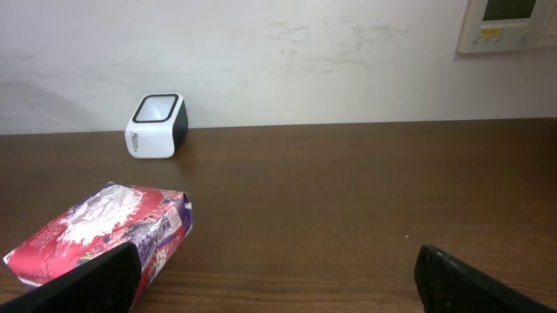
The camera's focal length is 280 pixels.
What is the distance between the surface at (168, 143) and the surface at (87, 217), measured point to point? Roughly is fine. Tell me briefly.
About 9 inches, straight-line.
From where this photo was taken, how far away is the surface at (342, 175)? Roughly is fine. Tell me briefly.
It's roughly 17 inches from the lens.
Of the surface at (63, 225) and the surface at (168, 143), which has the smaller depth? Tell me briefly.
Closer: the surface at (63, 225)
